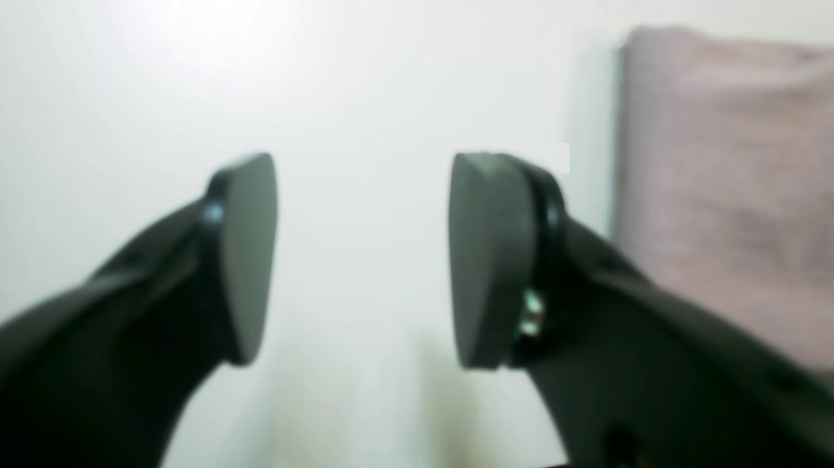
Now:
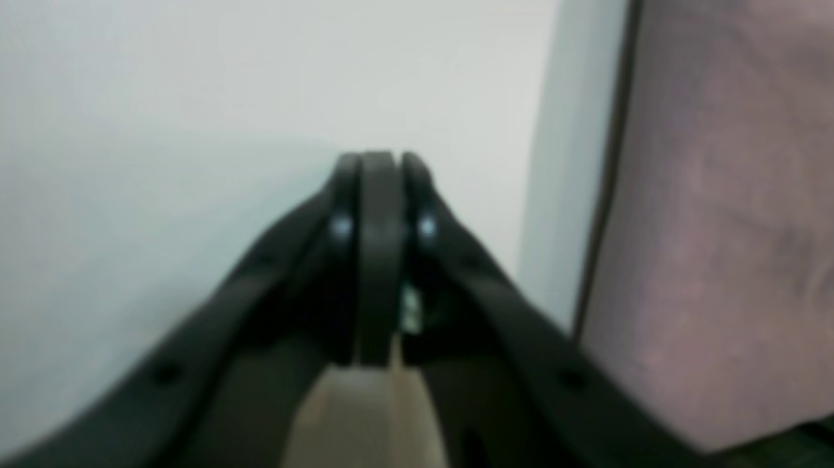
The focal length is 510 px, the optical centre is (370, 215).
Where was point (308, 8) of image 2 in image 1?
[435, 98]
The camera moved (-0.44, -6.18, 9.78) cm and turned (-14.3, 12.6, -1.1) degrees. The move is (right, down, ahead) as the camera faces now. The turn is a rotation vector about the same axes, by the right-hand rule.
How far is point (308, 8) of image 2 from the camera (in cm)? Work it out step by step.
Same point in image 1: (435, 98)
Lens distortion: small
Corrected for the turn = (435, 98) rotated by (14.3, -12.6, 1.1) degrees = (326, -47)
Disparity in y = -47 - 8 = -55 px
Pixels from centre = -47 - 215 = -262 px
Depth = (focal length · move down - pixels from centre · move ahead) / disparity = (510 · (-6.18) - (-262) · 9.78) / (-55) = (-3151.8 - (-2562.36)) / (-55) = -589.44 / (-55) = 10.7 cm
